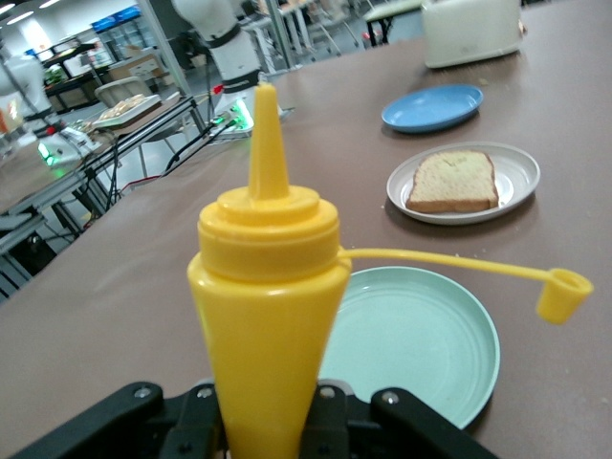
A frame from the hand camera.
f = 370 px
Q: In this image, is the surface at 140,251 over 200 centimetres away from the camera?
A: No
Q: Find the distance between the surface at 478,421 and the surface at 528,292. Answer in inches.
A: 5.7 inches
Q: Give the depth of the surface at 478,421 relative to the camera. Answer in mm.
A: 283 millimetres
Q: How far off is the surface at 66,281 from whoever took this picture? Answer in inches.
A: 26.2 inches
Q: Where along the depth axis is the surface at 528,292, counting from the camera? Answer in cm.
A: 36.3 centimetres
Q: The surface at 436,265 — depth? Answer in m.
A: 0.432 metres
